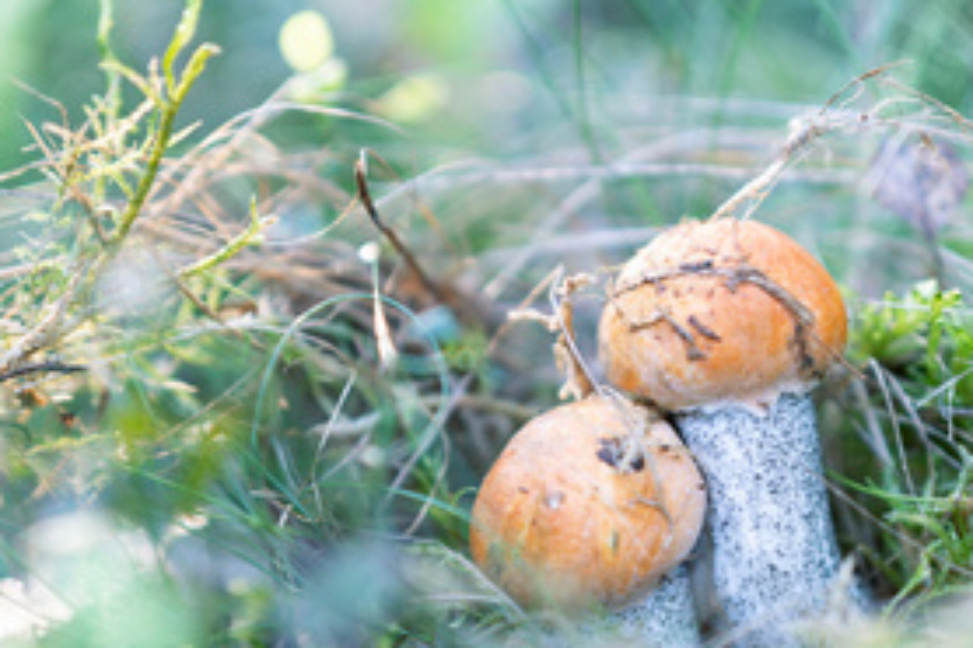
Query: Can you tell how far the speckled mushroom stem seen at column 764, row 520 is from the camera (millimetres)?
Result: That's 277 millimetres.
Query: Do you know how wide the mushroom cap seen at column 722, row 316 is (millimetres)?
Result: I'd estimate 47 millimetres.
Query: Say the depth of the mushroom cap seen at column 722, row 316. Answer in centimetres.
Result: Maybe 25.5 centimetres.
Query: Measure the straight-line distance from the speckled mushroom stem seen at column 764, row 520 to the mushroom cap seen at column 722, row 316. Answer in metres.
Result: Straight line: 0.046 metres.
